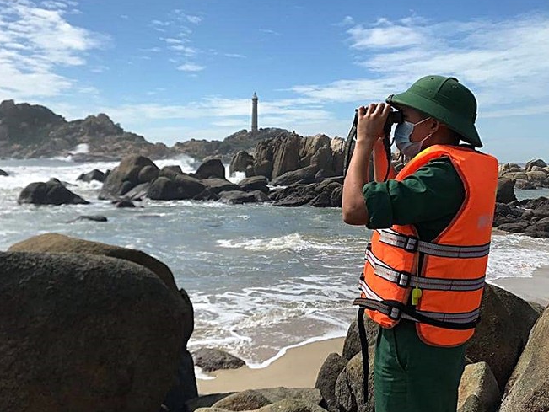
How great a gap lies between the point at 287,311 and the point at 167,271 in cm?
376

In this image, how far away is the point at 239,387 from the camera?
6217mm

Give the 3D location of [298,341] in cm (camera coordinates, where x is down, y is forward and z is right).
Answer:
(173, 769, 31)

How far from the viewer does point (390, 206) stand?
2.17 meters

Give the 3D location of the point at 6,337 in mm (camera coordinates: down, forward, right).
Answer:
(583, 2618, -1187)

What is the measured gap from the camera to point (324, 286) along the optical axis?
1094 centimetres

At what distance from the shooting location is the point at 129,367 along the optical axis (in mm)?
2859

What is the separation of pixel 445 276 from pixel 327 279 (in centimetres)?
943

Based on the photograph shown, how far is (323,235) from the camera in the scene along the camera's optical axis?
18.7 metres

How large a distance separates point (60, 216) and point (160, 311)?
21633mm

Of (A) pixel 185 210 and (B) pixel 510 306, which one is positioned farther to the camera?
(A) pixel 185 210

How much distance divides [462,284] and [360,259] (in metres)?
12.0

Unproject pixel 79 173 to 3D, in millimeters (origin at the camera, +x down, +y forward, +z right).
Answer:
(-2580, 47704, -15687)

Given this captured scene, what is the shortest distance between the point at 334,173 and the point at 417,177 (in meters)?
36.4

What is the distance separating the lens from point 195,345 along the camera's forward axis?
7.56 m

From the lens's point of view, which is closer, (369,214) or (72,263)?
(369,214)

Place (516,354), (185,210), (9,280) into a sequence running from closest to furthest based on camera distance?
(9,280)
(516,354)
(185,210)

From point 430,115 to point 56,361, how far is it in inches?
76.6

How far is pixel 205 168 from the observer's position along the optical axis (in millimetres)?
38774

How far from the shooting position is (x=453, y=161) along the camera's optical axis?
7.39 ft

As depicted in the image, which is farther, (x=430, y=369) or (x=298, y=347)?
(x=298, y=347)

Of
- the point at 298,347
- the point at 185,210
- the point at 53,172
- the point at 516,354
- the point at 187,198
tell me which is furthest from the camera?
the point at 53,172

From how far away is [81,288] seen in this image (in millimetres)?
2810
